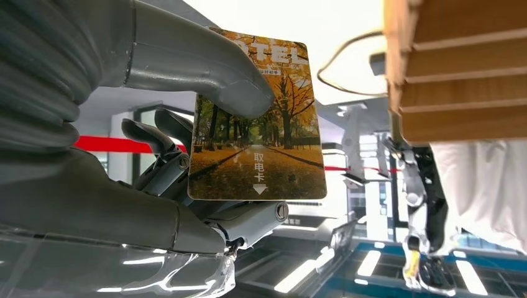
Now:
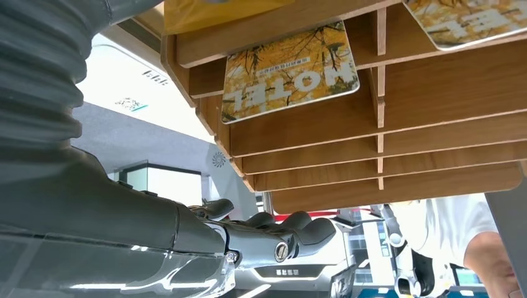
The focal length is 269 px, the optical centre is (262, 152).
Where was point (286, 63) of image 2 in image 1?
out of view
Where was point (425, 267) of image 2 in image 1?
[437, 227]
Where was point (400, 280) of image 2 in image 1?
[411, 238]
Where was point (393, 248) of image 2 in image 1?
[407, 206]
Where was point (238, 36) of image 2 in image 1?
out of view
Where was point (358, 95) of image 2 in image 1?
out of view
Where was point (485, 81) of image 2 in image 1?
out of view
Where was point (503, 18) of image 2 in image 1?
out of view
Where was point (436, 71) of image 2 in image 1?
out of view
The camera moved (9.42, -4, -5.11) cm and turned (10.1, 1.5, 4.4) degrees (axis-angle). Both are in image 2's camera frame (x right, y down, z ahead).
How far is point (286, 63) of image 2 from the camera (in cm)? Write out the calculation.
Same point in image 1: out of view, so can't triangulate
Depth ~ 11.3 cm
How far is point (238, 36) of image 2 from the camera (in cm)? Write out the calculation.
Same point in image 1: out of view, so can't triangulate
Depth ~ 12.7 cm
